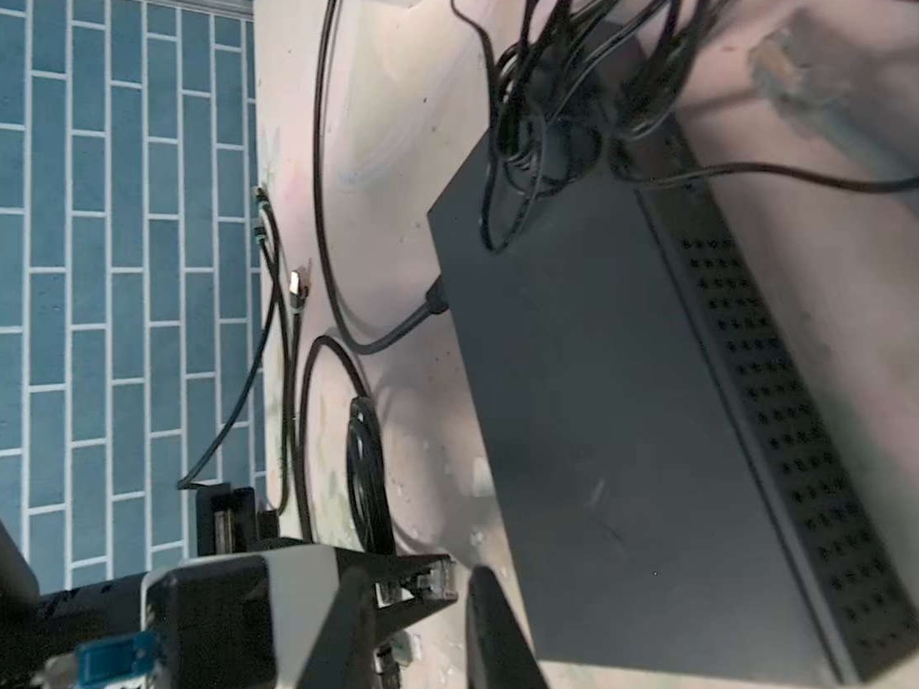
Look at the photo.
Only counting the approach direction, the plug @ 432,582 is forward of the fingertip plane by 0.08 m.
Seen from the wrist camera, the plug @ 432,582 is offset from the fingertips by 0.01 m to the right.
